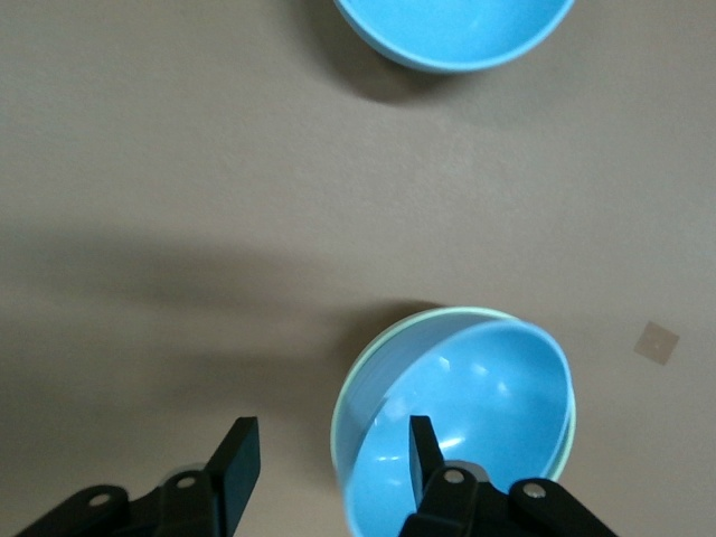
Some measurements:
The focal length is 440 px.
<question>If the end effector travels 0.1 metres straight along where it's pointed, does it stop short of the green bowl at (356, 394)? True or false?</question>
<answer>False</answer>
